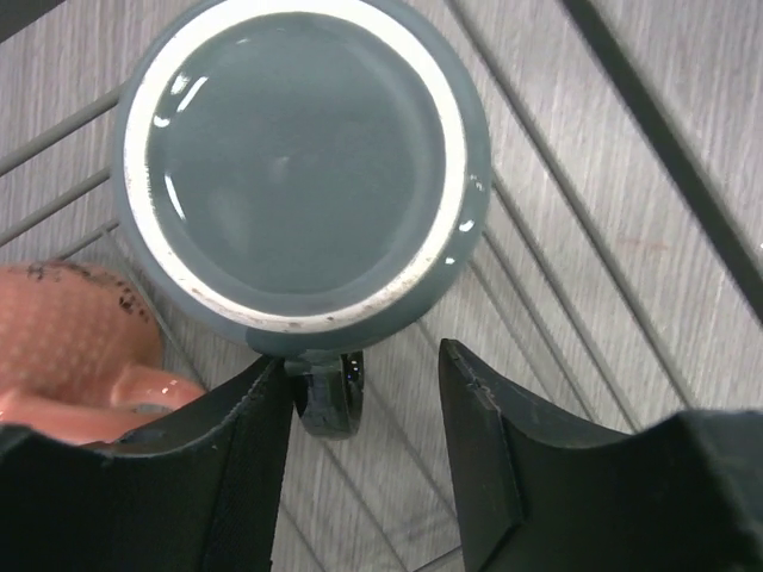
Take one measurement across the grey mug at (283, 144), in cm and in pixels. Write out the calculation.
Actual span ≈ 8.1 cm
Endpoints: (164, 31), (442, 296)
Span in pixels = √((442 − 164)² + (296 − 31)²) = 384 px
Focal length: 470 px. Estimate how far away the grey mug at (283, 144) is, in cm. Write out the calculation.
Depth = focal length × actual span ÷ span in pixels = 470 × 8.1 ÷ 384 = 9.9 cm
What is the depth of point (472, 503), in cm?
9.8
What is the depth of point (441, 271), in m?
0.100
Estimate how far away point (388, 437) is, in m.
0.214
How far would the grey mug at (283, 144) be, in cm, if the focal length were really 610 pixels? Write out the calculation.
Depth = focal length × actual span ÷ span in pixels = 610 × 8.1 ÷ 384 = 12.9 cm
